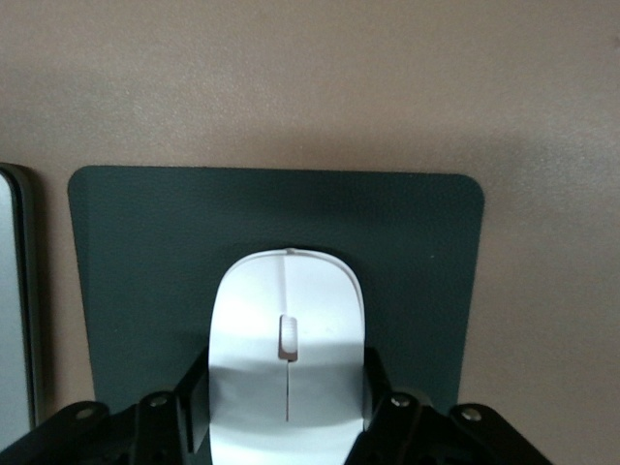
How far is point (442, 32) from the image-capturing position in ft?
0.431

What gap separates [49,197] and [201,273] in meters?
0.066

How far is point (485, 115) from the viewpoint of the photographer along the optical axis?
5.42 inches

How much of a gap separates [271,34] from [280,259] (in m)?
0.079

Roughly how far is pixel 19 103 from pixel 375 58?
132 mm

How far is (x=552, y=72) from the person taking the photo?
5.28 inches

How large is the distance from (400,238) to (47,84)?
5.66 inches

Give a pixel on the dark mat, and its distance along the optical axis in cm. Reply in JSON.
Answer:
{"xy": [145, 252], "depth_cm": 15.0}

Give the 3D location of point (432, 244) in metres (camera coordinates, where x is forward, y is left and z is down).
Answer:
(0.149, -0.047, 0.003)

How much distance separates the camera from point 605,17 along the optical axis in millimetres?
130

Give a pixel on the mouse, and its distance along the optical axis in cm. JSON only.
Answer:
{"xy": [289, 339], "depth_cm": 13.1}

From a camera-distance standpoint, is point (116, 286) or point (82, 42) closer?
point (82, 42)

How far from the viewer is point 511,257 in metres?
0.150

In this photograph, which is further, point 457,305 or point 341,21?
point 457,305

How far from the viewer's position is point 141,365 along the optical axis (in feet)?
0.533

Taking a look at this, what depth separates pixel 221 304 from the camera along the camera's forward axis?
0.132 m

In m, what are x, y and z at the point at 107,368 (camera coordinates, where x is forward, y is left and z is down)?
(0.163, 0.090, 0.058)

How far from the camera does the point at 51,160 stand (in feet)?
0.468
